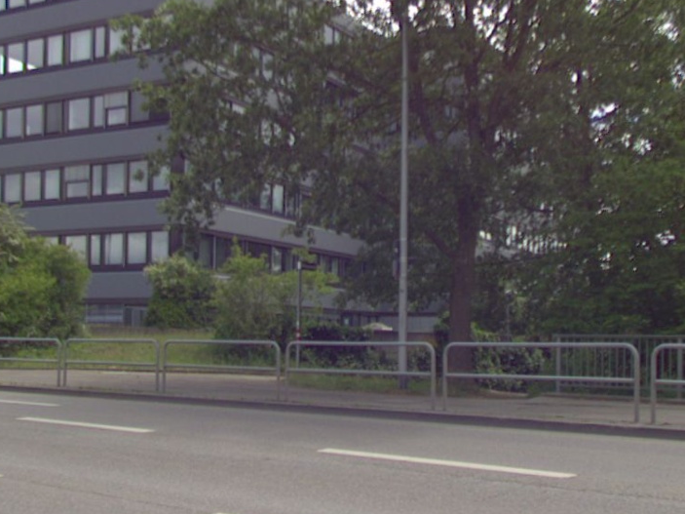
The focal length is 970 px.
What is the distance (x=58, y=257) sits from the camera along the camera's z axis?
30225 millimetres

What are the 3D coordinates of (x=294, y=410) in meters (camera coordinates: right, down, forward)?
(-0.80, 2.42, 15.66)

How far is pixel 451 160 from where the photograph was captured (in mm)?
19771

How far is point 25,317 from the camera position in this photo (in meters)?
28.3

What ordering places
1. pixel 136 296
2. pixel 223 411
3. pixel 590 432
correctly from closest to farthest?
pixel 590 432 < pixel 223 411 < pixel 136 296

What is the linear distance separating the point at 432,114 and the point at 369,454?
11839mm

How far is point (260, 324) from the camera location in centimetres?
3080

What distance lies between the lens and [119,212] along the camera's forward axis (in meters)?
46.2

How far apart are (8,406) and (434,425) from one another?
7987mm

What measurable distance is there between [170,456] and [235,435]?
86.2 inches

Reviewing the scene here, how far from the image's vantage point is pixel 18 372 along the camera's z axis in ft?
86.1

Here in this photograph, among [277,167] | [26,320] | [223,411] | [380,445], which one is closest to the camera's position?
[380,445]

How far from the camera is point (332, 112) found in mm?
24037

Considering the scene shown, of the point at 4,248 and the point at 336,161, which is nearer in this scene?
the point at 336,161

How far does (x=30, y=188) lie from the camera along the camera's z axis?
177 feet

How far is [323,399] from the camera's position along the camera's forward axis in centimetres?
1792

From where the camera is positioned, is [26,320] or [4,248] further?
[4,248]

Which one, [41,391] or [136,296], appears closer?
[41,391]

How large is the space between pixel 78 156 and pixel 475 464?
41.2 meters

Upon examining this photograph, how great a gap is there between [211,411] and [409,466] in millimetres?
7092

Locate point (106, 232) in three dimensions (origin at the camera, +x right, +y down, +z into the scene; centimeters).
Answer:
(-1140, -112, 4658)

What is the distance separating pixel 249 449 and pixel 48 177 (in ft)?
135

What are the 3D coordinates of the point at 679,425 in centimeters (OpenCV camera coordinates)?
(424, 207, 1239)
